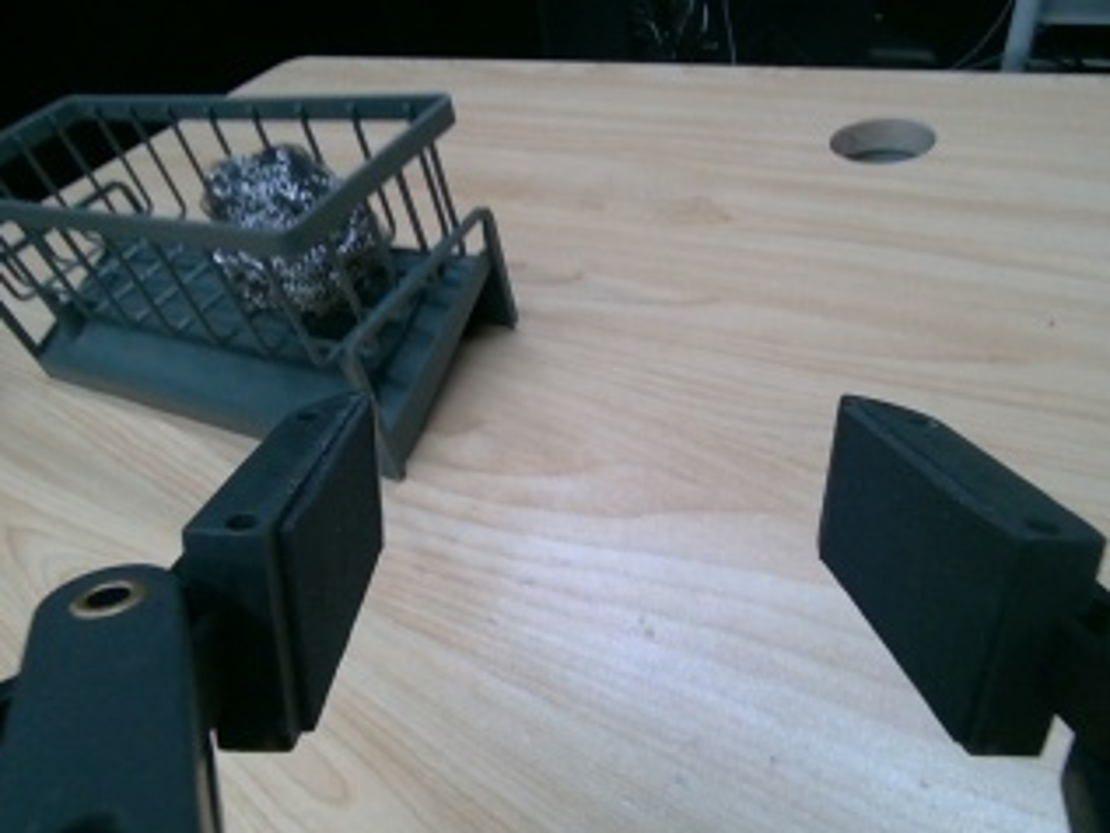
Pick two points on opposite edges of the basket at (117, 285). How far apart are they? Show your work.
Physical span ≈ 13.7 cm
Edges: (210, 99), (210, 421)
Apparent span = 421 - 99 = 322 px
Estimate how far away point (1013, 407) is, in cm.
24.7
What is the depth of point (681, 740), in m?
0.194
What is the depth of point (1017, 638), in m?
0.069
